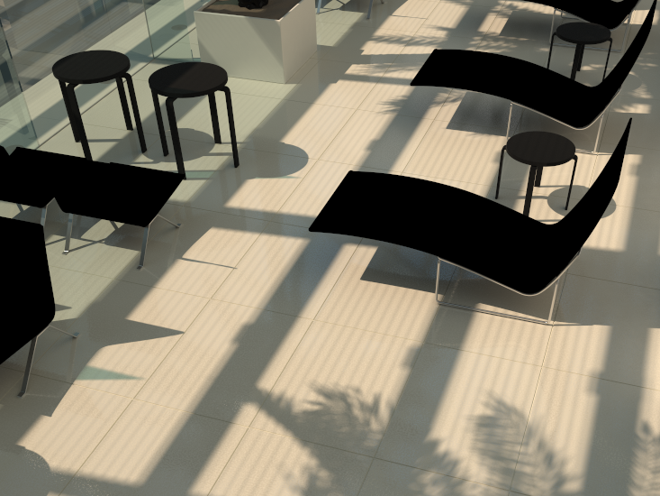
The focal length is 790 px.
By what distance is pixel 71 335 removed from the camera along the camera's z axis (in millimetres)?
5537

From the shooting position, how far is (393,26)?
1056 cm

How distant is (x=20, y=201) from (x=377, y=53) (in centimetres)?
484

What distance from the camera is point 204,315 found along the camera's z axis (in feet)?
18.9

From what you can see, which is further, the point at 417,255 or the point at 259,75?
the point at 259,75

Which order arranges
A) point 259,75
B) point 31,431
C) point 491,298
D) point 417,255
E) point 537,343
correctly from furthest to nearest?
point 259,75 → point 417,255 → point 491,298 → point 537,343 → point 31,431

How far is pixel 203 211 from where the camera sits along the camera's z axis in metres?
6.99

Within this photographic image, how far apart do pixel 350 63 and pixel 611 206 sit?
3.88 metres

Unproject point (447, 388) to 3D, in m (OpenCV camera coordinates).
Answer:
(0.77, 0.90, 5.04)

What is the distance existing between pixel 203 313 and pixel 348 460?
1798mm

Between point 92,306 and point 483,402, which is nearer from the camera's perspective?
point 483,402

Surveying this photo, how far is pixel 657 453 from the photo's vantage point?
451 centimetres

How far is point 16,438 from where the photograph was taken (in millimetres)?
4779

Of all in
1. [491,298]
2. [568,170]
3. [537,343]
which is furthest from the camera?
[568,170]

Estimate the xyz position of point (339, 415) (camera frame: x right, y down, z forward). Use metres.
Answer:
(0.05, 1.04, 4.86)

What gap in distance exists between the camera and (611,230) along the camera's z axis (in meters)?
6.56

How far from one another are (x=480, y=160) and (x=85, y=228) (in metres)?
3.59

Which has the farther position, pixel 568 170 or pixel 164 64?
pixel 164 64

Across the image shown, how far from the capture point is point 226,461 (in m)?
4.56

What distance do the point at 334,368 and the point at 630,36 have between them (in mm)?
6849

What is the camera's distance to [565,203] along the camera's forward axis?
694cm

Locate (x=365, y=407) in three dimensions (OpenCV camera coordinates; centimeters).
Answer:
(22, 100, 492)

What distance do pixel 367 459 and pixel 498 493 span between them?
79 centimetres
